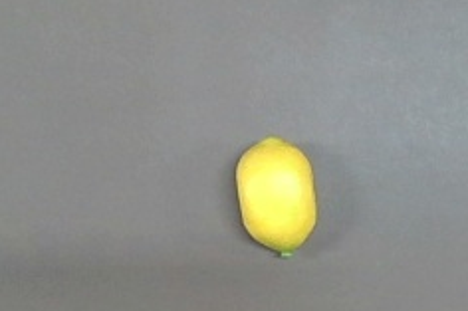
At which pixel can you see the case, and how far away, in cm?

I don't see any case in this image.

